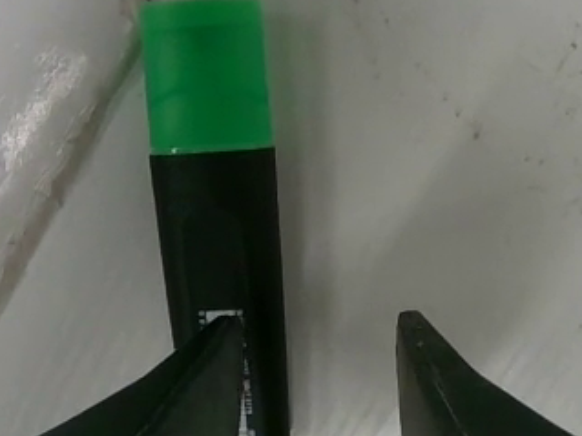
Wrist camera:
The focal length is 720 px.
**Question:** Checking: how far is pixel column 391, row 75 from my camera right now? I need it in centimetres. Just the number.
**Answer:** 16.2

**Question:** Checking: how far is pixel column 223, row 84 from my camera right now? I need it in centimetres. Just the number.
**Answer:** 14.8

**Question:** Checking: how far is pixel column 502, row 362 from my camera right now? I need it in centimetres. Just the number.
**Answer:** 16.7

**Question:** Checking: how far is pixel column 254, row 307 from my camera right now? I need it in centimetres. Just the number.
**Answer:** 15.5

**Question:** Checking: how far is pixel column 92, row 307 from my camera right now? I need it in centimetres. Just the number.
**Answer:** 17.5

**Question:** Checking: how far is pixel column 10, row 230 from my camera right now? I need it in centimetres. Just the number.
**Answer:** 17.2

